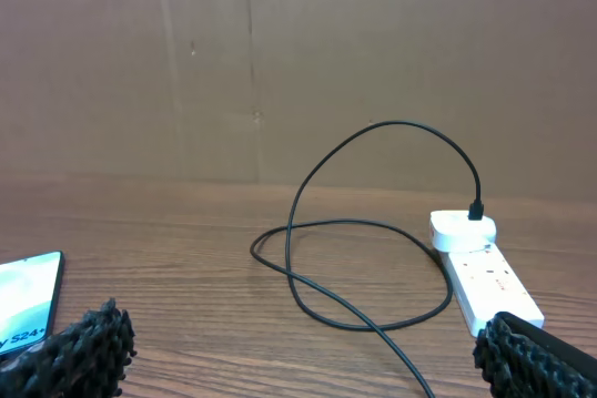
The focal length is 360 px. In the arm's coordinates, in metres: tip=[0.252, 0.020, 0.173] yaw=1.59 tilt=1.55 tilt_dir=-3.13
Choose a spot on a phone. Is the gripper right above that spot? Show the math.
Phone: pixel (8, 320)
Where the gripper would land: below the image
Gap right in the image ≈ -0.288 m
Gap up in the image ≈ 0.180 m
Image right, in the arm's axes = (cos(yaw), sin(yaw)) = (cos(1.59), sin(1.59)) = (-0.019, 1.000)
Image up, in the arm's axes = (-sin(yaw), cos(yaw)) = (-1.000, -0.019)
Move = gap right × image right + gap up × image up = -0.288 × (-0.019, 1.000) + 0.180 × (-1.000, -0.019) = (-0.175, -0.291) m
Target = tip + move = (0.252, 0.020) + (-0.175, -0.291) = (0.077, -0.271) m
Length of the move = √((-0.175)² + (-0.291)²) = 0.340 m
Lined up (within 0.02 m)? 0.340 ≥ 0.02, so no
